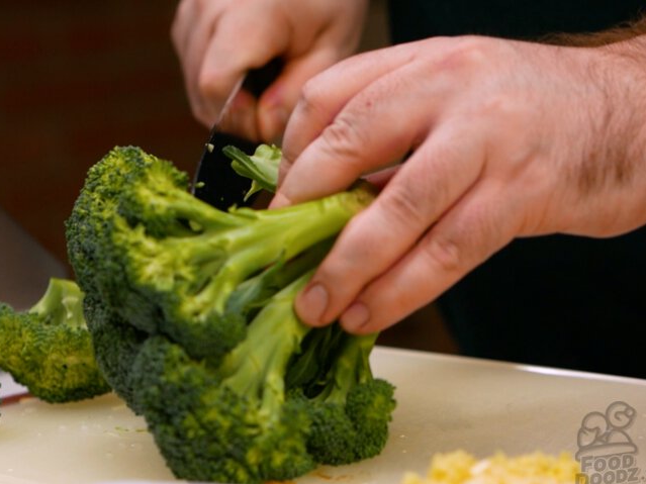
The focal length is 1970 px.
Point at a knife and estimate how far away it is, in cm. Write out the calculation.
Location: (212, 155)
Edge pixels: (210, 203), (275, 58)
Apparent size = √((275 - 210)² + (203 - 58)²) = 159 px
Physical size ≈ 7.5 cm
Distance = focal length · physical size / apparent size = 1970 · 7.5 / 159 = 92.9 cm
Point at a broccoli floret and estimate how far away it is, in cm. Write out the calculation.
Location: (221, 323)
Edge pixels: (94, 169), (334, 463)
Apparent size = √((334 - 94)² + (463 - 169)²) = 380 px
Physical size ≈ 15.4 cm
Distance = focal length · physical size / apparent size = 1970 · 15.4 / 380 = 79.8 cm
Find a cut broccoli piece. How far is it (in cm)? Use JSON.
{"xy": [47, 346], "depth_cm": 92.6}
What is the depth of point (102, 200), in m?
0.832
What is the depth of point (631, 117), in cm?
81.0
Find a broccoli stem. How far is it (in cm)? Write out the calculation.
Location: (270, 240)
Edge pixels: (189, 303), (369, 194)
Apparent size = √((369 - 189)² + (303 - 194)²) = 210 px
Physical size ≈ 8.7 cm
Distance = focal length · physical size / apparent size = 1970 · 8.7 / 210 = 81.6 cm
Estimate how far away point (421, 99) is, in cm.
79.3
